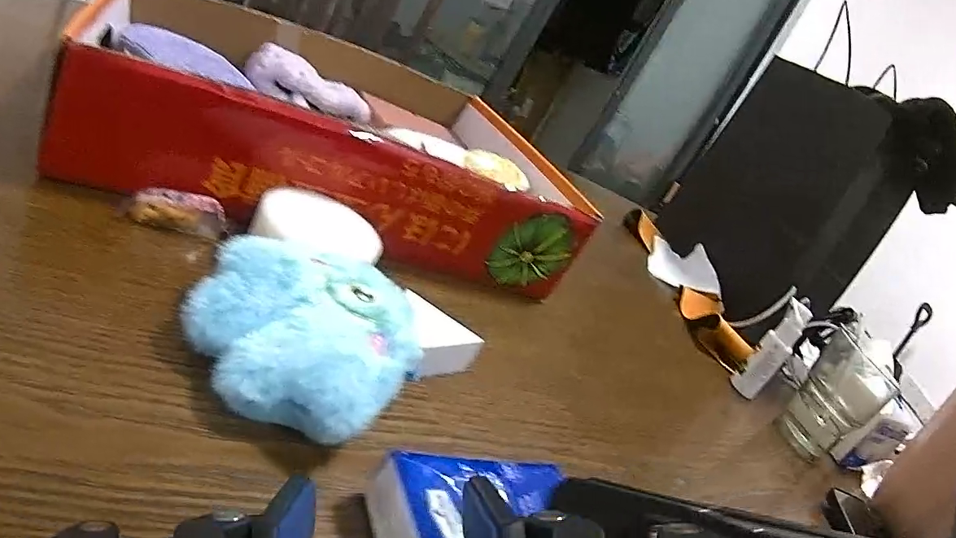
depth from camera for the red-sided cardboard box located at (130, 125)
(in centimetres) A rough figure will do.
~25 cm

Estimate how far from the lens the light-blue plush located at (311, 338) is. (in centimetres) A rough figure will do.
~20 cm

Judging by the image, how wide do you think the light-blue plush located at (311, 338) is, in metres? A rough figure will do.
~0.08 m

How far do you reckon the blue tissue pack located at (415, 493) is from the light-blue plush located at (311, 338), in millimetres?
~64 mm

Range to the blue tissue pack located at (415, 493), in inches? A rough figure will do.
~7 in

